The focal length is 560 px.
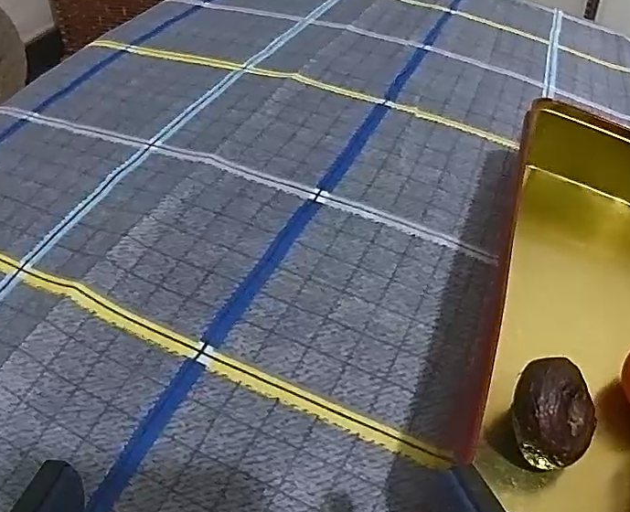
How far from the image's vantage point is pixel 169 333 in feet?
0.720

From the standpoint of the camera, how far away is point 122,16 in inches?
57.05

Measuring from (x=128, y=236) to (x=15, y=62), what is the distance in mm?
1469

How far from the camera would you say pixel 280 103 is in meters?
0.345

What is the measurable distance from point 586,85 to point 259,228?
1.064ft

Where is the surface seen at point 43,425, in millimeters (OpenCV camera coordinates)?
(-100, 62, 184)

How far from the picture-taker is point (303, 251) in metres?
0.254

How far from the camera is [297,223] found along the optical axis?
0.875 ft

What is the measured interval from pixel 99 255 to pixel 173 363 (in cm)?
7.0

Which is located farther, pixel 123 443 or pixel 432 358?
pixel 432 358

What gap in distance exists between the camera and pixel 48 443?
0.587 ft

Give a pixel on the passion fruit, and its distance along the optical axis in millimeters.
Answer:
(554, 418), 170 millimeters

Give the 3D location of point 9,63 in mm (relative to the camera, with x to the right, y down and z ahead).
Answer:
(-848, -575, 1364)

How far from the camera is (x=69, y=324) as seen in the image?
21.6 cm

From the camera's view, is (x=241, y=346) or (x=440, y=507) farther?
(x=241, y=346)

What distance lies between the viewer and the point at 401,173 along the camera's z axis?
0.302m

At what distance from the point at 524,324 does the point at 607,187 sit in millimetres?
125

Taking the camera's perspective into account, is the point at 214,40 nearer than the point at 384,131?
No
